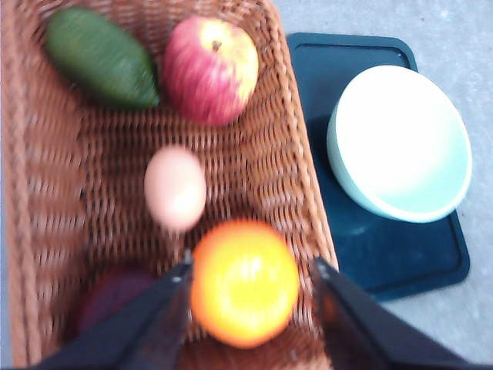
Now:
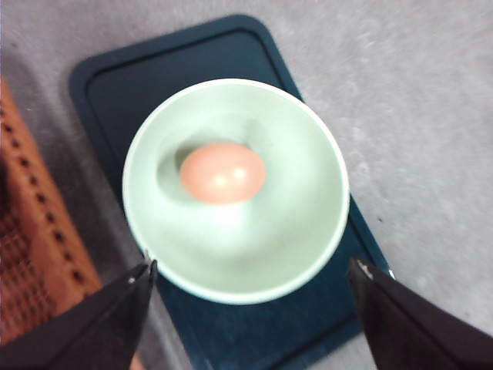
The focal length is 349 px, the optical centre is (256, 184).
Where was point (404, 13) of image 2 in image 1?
out of view
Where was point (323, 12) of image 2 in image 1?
[448, 57]
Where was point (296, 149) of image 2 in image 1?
[428, 135]
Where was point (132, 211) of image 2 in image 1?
[340, 130]
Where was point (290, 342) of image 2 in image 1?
[389, 272]
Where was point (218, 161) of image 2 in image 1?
[371, 127]
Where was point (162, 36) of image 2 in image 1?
[346, 35]
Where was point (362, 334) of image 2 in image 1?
[437, 288]
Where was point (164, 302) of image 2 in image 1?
hidden
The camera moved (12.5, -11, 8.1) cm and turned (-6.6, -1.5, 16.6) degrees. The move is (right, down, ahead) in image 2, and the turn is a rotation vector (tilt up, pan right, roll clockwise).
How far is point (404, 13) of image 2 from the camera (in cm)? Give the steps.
Same point in image 1: out of view, so can't triangulate
Estimated depth ~ 34.6 cm
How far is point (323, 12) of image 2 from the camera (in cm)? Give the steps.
Same point in image 1: (448, 57)
Lens distortion: small
Corrected for the turn = (448, 57) rotated by (6.6, 1.5, -16.6) degrees = (418, -48)
Shift in x = 418 - 323 = 95 px
Pixels from centre = 418 - 256 = 162 px
Depth = (focal length * move right - pixels from centre * move ahead) / shift = (349 * 12.5 - 162 * 8.1) / 95 = (4362.5 - 1312.2) / 95 = 3050.3 / 95 = 32.1 cm
